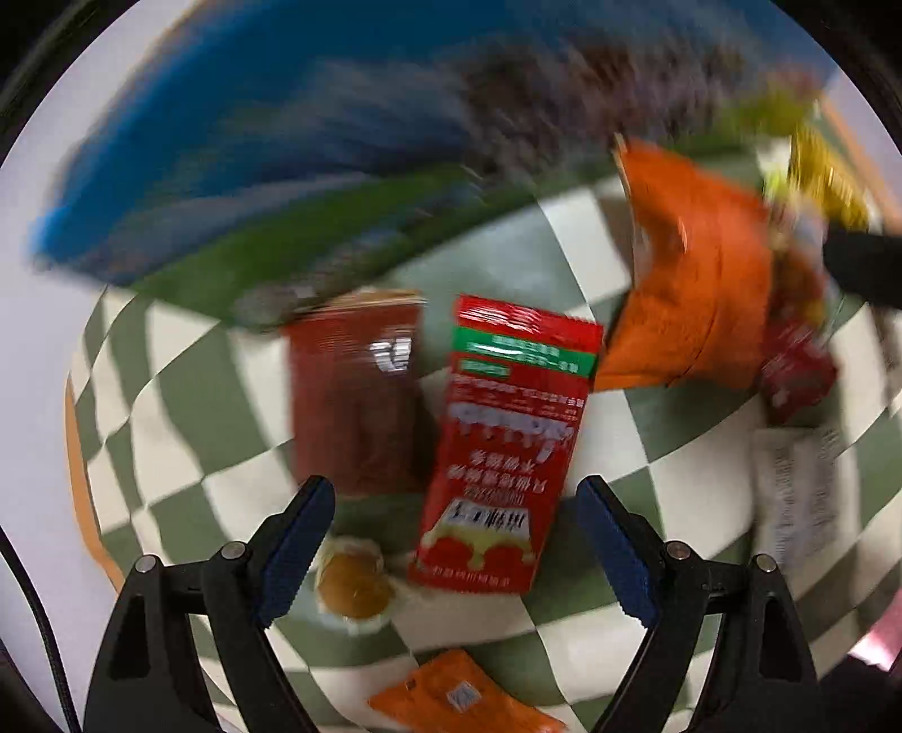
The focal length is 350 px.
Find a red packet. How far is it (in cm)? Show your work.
Pixel: (521, 365)
Edge pixels: (441, 438), (568, 464)
Span in pixels = √((568 - 441)² + (464 - 438)²) = 130 px
True span ≈ 6.5 cm
Depth = focal length × true span / span in pixels = 350 × 6.5 / 130 = 17.5 cm
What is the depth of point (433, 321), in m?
0.19
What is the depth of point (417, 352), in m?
0.19
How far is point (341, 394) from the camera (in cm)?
18.4
